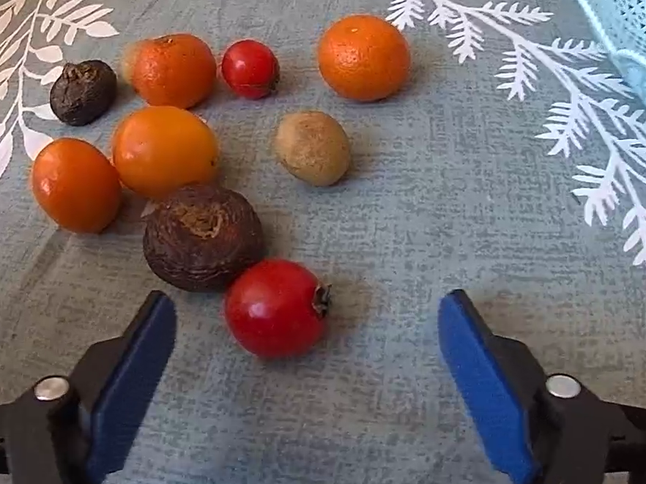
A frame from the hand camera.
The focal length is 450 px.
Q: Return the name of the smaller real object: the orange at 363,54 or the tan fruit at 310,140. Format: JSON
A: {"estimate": "tan fruit"}
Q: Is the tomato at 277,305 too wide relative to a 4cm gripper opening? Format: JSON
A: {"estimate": false}
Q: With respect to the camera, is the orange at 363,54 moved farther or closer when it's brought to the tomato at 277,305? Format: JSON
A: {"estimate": "closer"}
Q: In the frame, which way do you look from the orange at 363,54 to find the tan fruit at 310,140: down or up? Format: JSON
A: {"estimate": "down"}
